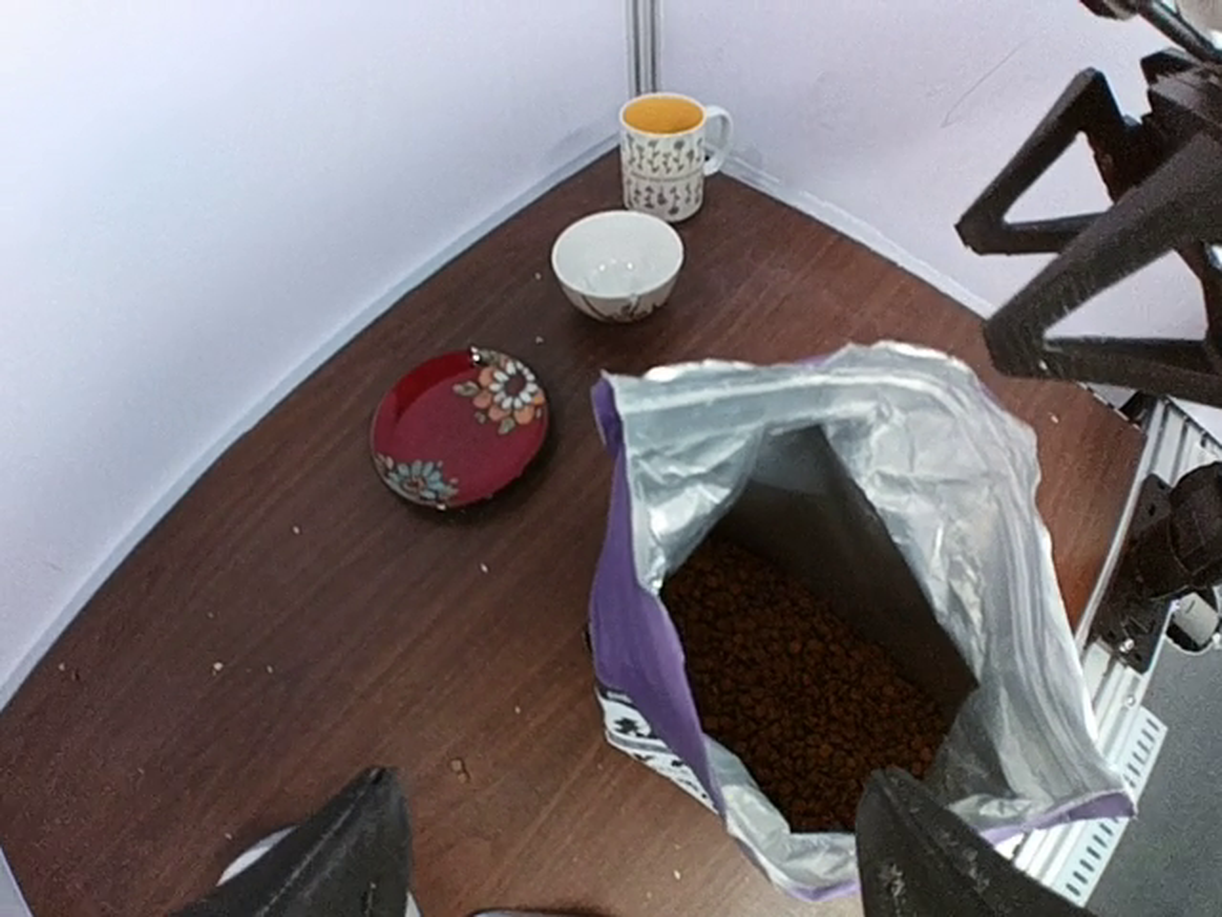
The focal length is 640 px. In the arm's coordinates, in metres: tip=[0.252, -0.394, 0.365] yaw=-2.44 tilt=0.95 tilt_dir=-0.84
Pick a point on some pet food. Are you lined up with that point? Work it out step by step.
Pet food: at (812, 669)
Where the gripper would land if lowered straight down: (657, 817)
Gap right in the image ≈ 0.095 m
Gap up in the image ≈ 0.085 m
Image right, in the arm's axes = (cos(yaw), sin(yaw)) = (cos(-2.44), sin(-2.44)) = (-0.764, -0.645)
Image up, in the arm's axes = (-sin(yaw), cos(yaw)) = (0.645, -0.764)
Move = gap right · image right + gap up · image up = 0.095 · (-0.764, -0.645) + 0.085 · (0.645, -0.764) = (-0.018, -0.126) m
New position = tip + move = (0.252, -0.394) + (-0.018, -0.126) = (0.234, -0.520) m
Distance to move = √((-0.018)² + (-0.126)²) = 0.127 m
Lined up (within 0.02 m)? 0.127 ≥ 0.02, so no
